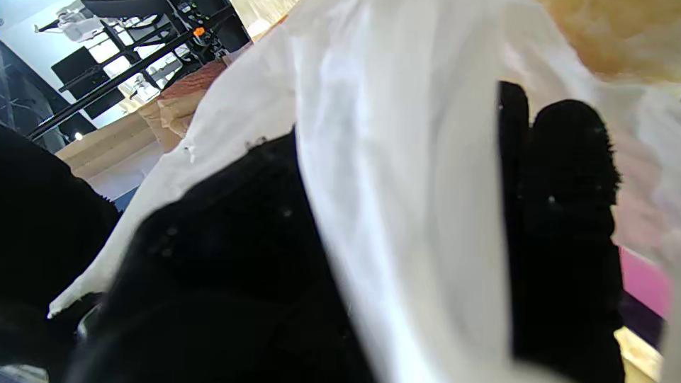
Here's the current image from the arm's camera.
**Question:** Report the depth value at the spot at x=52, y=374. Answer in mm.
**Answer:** 106 millimeters.

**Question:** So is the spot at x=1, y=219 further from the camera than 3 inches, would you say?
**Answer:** Yes.

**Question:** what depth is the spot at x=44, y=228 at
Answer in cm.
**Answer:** 15.0 centimeters.

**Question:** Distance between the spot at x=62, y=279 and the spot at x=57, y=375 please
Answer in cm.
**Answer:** 5.7 centimeters.

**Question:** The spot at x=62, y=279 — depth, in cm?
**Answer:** 15.2 centimeters.

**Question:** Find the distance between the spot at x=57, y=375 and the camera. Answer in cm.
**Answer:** 10.7 centimeters.

